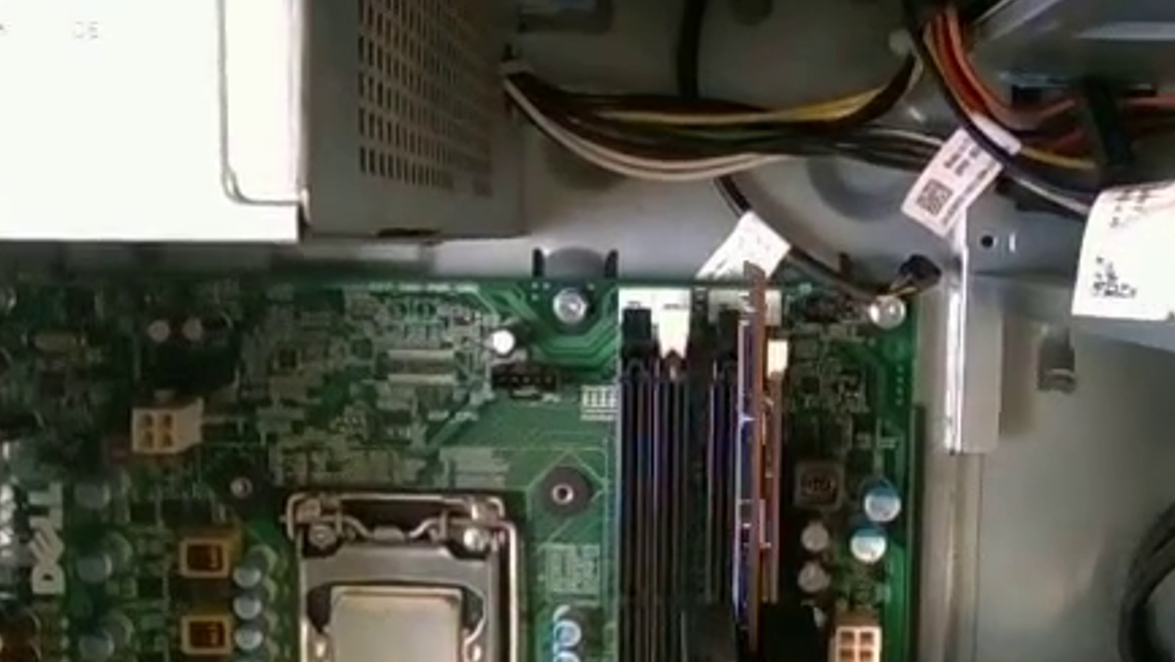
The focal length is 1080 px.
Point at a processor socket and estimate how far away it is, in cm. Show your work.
Position in the image: (405, 573)
Edges: (299, 632), (512, 618)
Span in the image = sqrt((512 - 299)**2 + (632 - 618)**2) = 213 px
Actual span ~ 5.0 cm
Depth = focal length * actual span / span in the image = 1080 * 5.0 / 213 = 25.4 cm
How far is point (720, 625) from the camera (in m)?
0.15
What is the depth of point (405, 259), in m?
0.25
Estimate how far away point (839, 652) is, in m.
0.24
